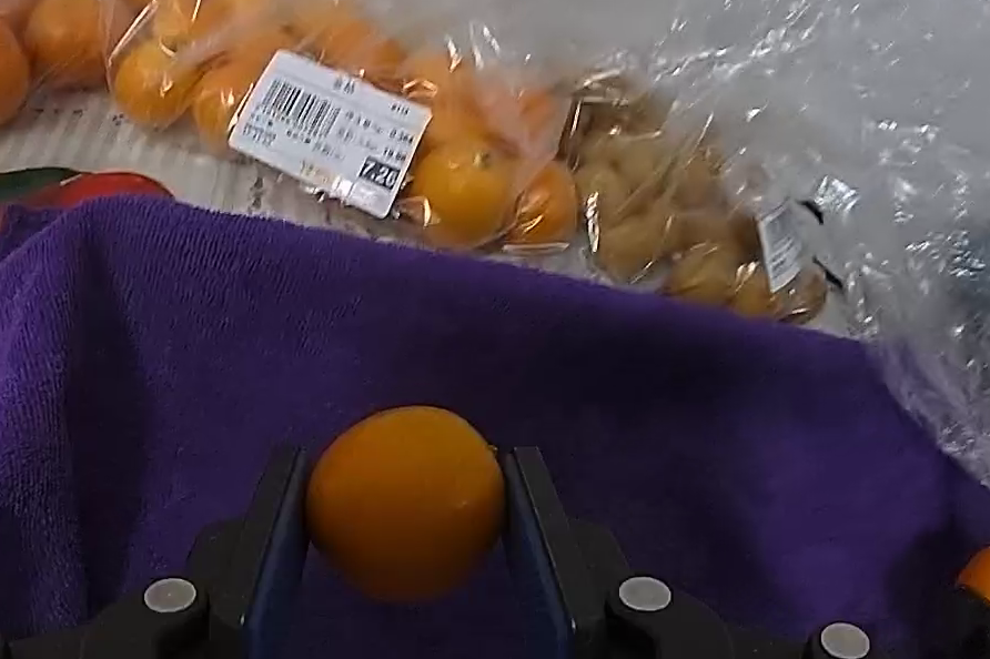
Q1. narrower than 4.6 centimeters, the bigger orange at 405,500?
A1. yes

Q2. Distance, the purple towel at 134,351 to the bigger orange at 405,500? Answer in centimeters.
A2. approx. 8.4 centimeters

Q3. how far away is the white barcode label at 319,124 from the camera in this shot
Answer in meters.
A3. approx. 0.212 meters

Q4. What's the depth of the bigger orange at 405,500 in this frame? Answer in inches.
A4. approx. 3.9 inches

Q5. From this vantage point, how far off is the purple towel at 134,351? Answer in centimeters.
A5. approx. 15.2 centimeters

